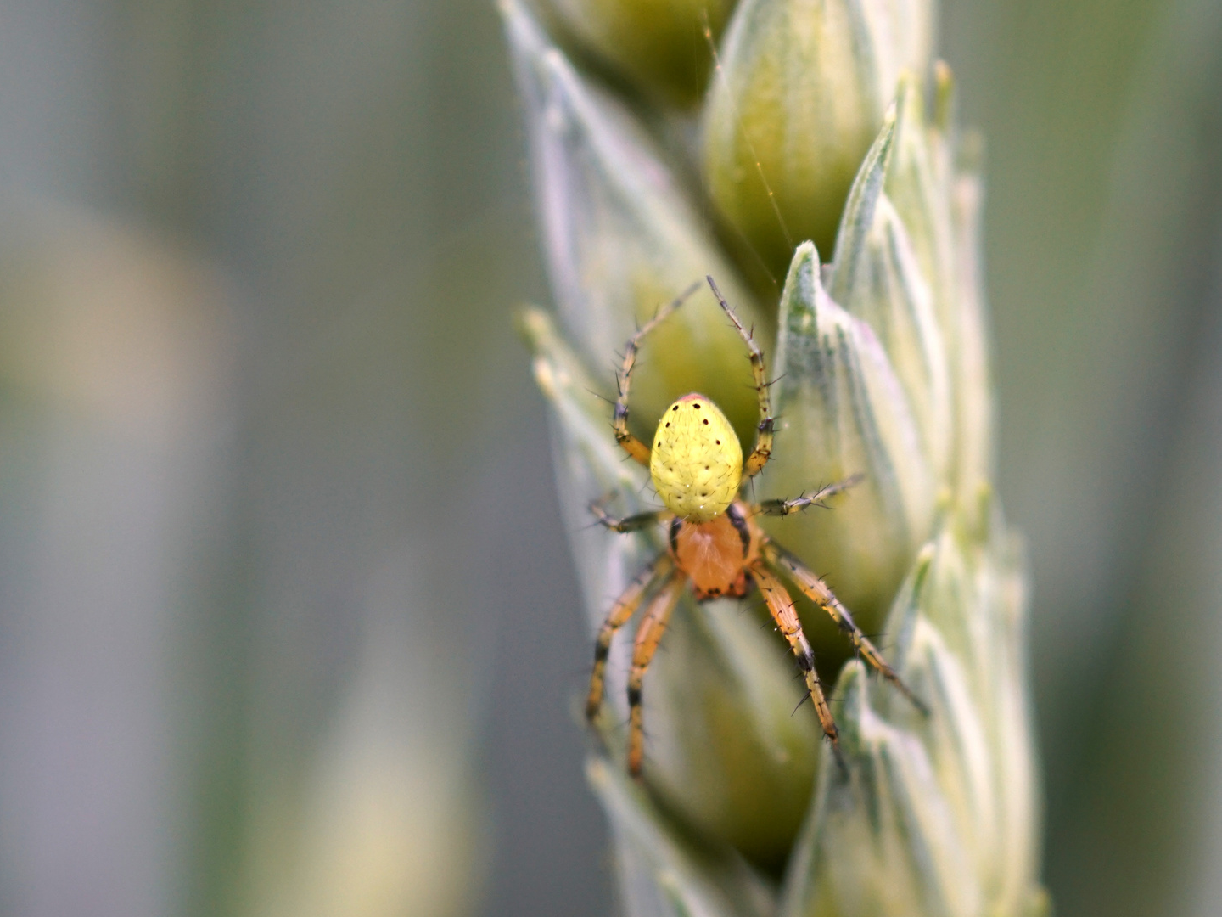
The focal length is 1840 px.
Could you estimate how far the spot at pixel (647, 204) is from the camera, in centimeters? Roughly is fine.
About 4 cm
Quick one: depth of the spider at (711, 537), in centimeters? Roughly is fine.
About 5 cm
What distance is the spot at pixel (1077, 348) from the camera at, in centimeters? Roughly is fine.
About 5 cm
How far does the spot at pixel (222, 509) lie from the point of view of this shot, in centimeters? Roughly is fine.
About 6 cm
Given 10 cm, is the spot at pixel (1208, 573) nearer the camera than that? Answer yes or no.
Yes
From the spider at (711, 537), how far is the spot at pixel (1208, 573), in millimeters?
About 14 mm
